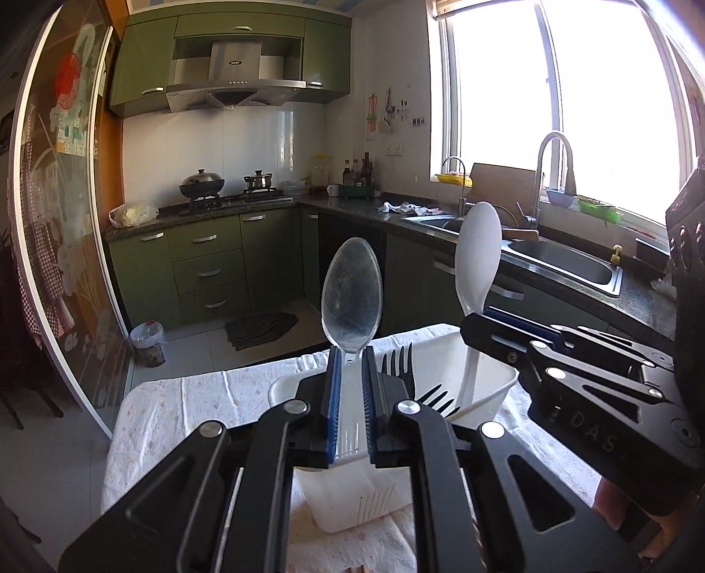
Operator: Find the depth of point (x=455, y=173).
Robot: 130.2cm
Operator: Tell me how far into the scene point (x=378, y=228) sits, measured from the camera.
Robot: 101.9cm
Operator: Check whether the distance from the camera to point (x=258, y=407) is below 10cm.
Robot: no
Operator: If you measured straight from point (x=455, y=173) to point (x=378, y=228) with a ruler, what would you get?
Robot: 67.3cm
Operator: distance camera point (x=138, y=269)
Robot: 125.4cm
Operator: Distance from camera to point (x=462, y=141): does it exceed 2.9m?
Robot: no
